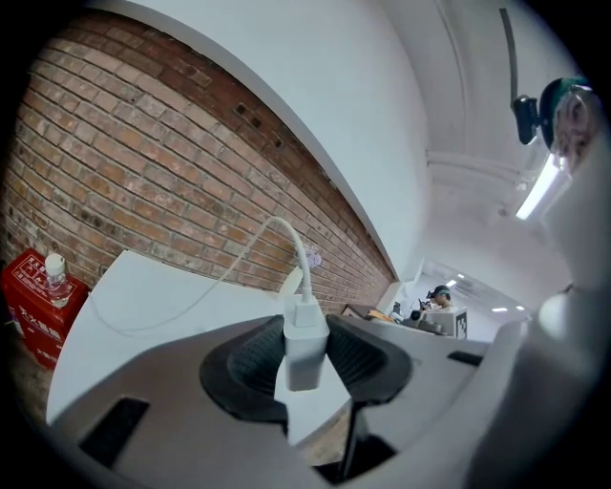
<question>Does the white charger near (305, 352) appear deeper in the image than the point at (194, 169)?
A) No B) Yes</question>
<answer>A</answer>
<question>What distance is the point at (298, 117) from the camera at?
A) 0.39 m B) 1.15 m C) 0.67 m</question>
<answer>A</answer>
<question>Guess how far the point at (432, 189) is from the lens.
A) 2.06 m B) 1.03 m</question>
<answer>A</answer>
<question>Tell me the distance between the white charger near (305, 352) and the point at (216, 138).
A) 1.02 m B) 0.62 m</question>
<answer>B</answer>
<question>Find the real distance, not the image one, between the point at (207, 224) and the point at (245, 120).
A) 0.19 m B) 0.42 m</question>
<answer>B</answer>
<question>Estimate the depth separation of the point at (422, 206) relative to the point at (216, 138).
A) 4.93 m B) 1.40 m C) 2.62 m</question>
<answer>B</answer>
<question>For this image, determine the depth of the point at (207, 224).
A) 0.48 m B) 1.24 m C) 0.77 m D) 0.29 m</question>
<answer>A</answer>
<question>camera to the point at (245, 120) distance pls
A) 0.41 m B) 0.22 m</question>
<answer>A</answer>
